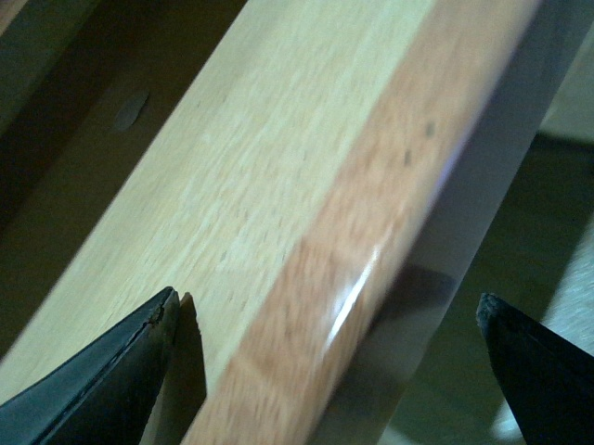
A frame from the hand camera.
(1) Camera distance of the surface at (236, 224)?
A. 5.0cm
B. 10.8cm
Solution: B
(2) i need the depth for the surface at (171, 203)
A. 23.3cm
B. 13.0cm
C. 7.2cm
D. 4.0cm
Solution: B
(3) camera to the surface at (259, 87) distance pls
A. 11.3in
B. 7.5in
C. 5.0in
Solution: C
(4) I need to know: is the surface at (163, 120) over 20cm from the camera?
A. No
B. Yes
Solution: A
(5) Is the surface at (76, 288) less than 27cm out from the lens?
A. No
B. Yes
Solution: B
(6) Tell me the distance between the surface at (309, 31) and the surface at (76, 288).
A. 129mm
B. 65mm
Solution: A
